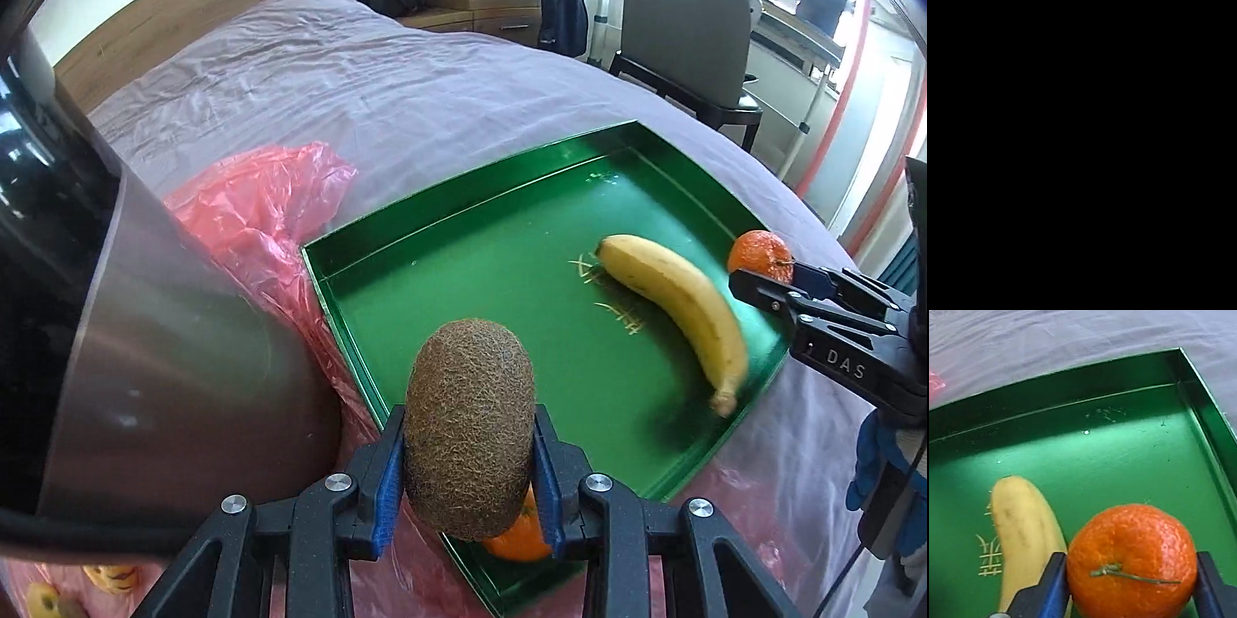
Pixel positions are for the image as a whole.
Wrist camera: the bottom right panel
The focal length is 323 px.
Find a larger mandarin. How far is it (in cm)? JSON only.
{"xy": [1132, 570], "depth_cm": 9.5}
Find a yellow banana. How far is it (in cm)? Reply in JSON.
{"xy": [1025, 533], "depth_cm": 14.2}
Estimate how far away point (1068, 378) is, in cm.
23.4
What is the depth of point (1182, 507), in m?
0.17
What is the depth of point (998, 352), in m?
0.33
